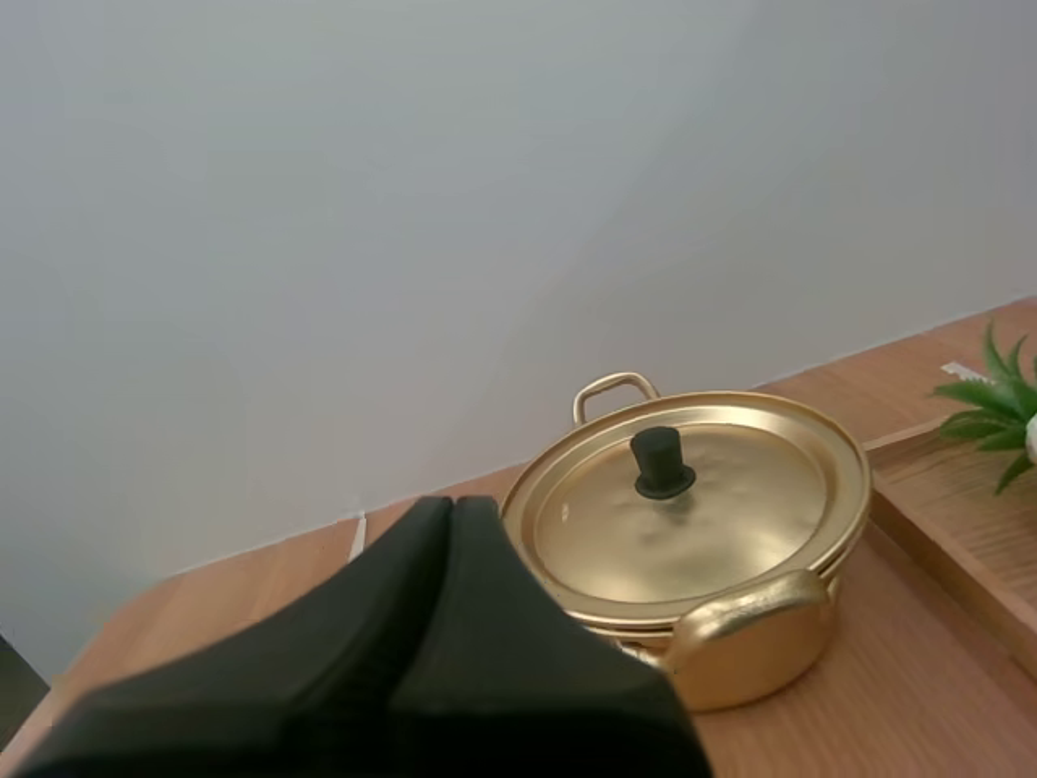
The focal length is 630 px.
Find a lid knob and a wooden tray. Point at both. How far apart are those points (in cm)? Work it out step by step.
Lid knob: pixel (665, 477), depth ≈ 28.6 cm
Wooden tray: pixel (966, 535), depth ≈ 29.8 cm
Offset in the image plane ≈ 15.0 cm
Depth offset = 29.8 − 28.6 = 1.2 cm
Straight-line distance = √(offset in the image plane² + depth offset²) = √(15.0² + 1.2²) = 15.0 cm
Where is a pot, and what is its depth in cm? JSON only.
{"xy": [689, 525], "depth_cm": 26.5}
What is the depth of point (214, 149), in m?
0.403
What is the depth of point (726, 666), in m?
0.243
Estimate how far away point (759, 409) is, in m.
0.330
